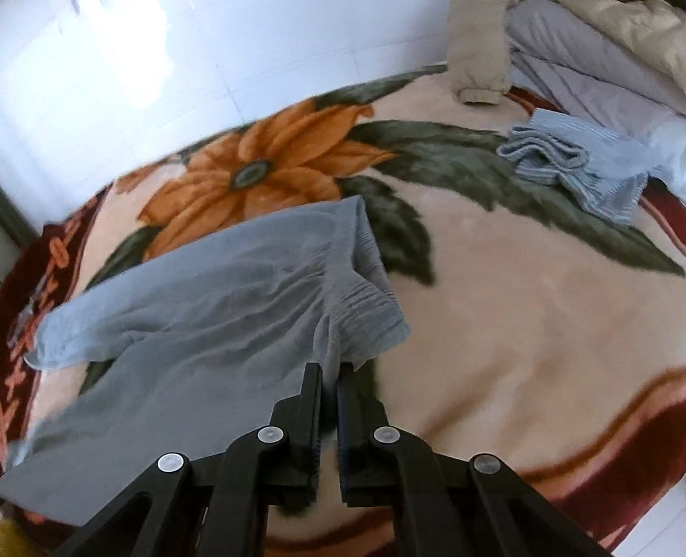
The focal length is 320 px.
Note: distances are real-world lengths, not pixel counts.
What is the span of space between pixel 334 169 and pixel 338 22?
1.580 feet

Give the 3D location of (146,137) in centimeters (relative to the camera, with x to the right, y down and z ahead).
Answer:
(-52.9, -39.0, 69.7)

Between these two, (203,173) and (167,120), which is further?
(167,120)

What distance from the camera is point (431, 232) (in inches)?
11.63

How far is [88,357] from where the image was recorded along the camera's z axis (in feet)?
1.06

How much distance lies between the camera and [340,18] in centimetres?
59.4

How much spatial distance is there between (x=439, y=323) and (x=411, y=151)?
0.937 ft

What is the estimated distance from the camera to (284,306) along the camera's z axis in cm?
27.4

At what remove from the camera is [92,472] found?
20.4 cm

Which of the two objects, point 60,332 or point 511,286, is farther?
point 60,332

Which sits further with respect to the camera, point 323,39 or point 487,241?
point 323,39

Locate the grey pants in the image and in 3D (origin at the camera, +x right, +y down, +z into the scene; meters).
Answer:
(206, 314), at (-0.130, 0.034, 0.287)

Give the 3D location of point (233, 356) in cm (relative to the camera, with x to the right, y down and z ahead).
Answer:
(-9.3, 6.6, 25.7)

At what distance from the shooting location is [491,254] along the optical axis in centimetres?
26.3

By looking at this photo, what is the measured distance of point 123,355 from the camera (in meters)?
0.28

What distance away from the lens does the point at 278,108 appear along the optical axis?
2.455 feet

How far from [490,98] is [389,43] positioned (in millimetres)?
390
